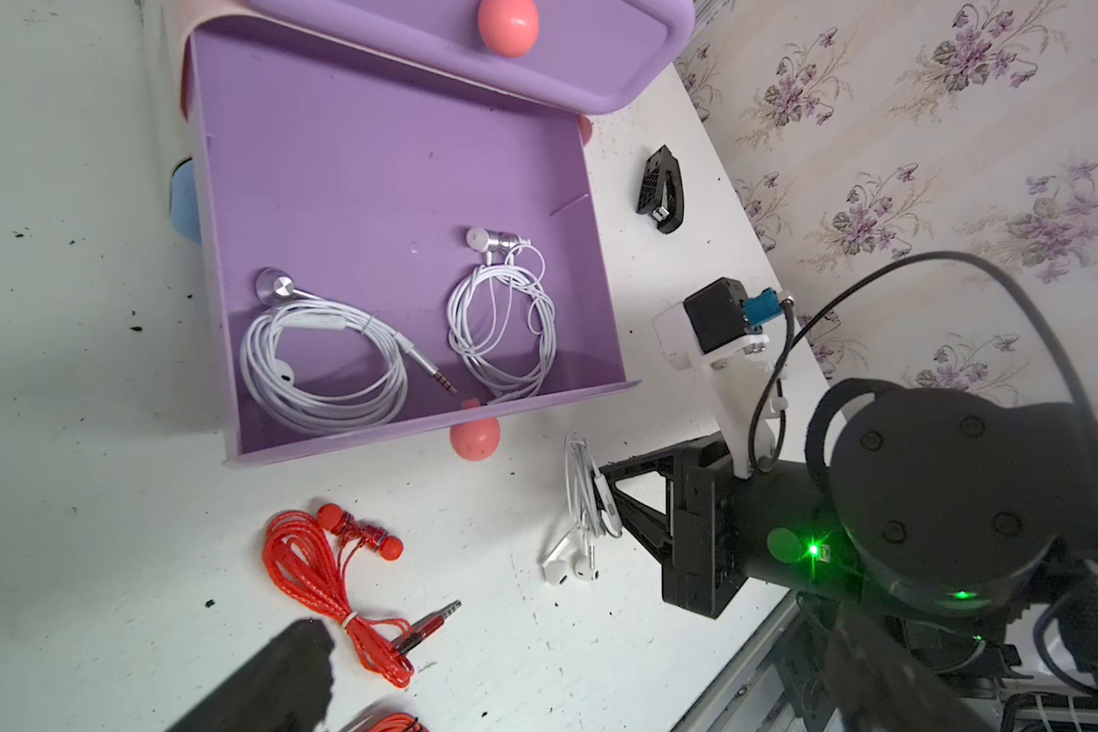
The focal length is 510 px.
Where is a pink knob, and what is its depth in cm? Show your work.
Position in the image: (505, 11)
Endpoints: (478, 20), (538, 20)
Span in the image = 538 - 478 = 60 px
Physical span ~ 2.3 cm
Distance = focal length * physical span / span in the image = 510 * 2.3 / 60 = 19.6 cm
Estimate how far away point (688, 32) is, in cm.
24.3
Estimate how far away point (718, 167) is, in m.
0.747
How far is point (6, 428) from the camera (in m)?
0.210
